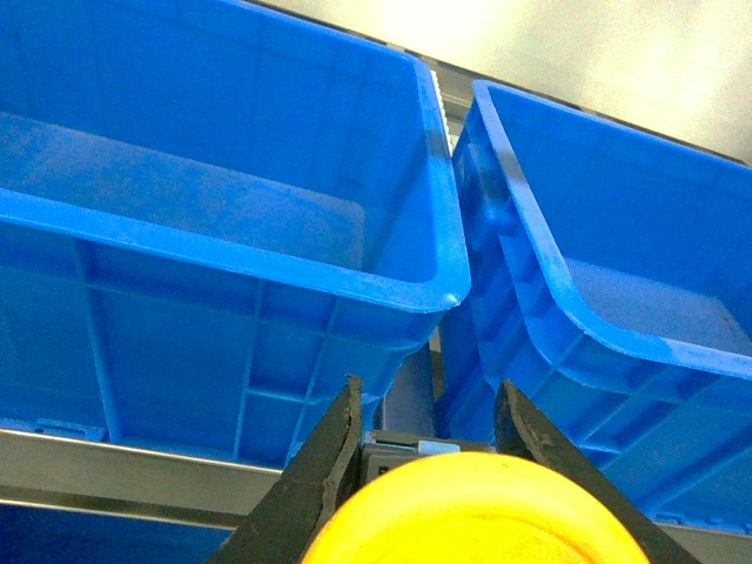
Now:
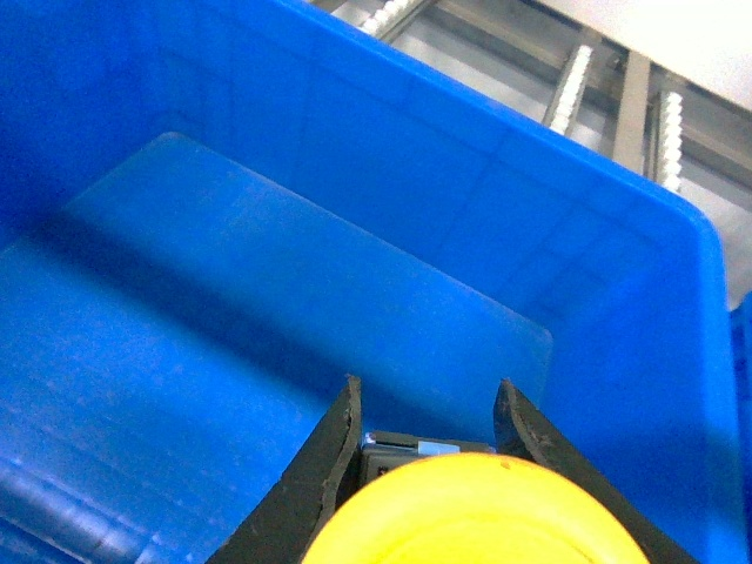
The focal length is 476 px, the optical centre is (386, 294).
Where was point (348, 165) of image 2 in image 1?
[148, 91]
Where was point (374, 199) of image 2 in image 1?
[180, 121]
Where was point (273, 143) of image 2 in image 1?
[74, 90]
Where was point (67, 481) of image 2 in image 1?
out of view
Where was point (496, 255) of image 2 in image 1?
[293, 143]
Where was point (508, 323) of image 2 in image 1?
[322, 204]
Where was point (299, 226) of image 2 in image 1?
[118, 161]
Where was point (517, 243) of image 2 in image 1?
[304, 125]
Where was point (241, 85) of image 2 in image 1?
[27, 32]
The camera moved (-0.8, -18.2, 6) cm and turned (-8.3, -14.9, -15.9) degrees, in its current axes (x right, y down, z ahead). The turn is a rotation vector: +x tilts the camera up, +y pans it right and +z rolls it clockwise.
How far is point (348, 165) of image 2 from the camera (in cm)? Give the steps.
Match in image 1: (148, 91)
Lens distortion: small
Corrected for the turn = (148, 91) rotated by (8.3, 14.9, 15.9) degrees = (346, -19)
Disparity in y = -19 - 165 = -184 px
Pixels from centre = -19 - 294 = -313 px
Depth = (focal length · move down - pixels from centre · move ahead) / disparity = (476 · (-18.2) - (-313) · 6) / (-184) = (-8663.2 - (-1878)) / (-184) = -6785.2 / (-184) = 36.9 cm
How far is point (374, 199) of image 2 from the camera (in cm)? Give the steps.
Match in image 1: (180, 121)
Lens distortion: small
Corrected for the turn = (180, 121) rotated by (8.3, 14.9, 15.9) degrees = (368, 18)
Disparity in y = 18 - 199 = -181 px
Pixels from centre = 18 - 294 = -276 px
Depth = (focal length · move down - pixels from centre · move ahead) / disparity = (476 · (-18.2) - (-276) · 6) / (-181) = (-8663.2 - (-1656)) / (-181) = -7007.2 / (-181) = 38.7 cm
